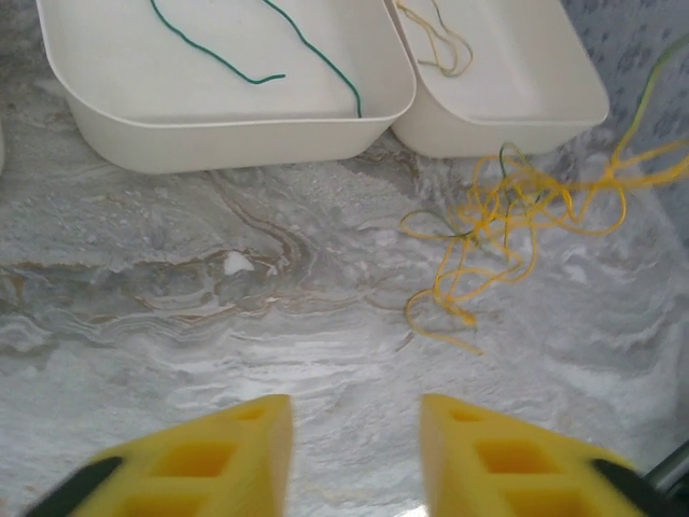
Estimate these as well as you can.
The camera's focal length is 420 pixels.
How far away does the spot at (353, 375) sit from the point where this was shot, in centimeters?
About 32.1cm
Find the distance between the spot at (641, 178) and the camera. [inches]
About 22.8in
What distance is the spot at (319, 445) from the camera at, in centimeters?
About 29.3cm
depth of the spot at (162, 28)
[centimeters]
About 35.1cm
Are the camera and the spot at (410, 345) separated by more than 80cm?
No
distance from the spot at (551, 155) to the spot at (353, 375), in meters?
About 0.380m
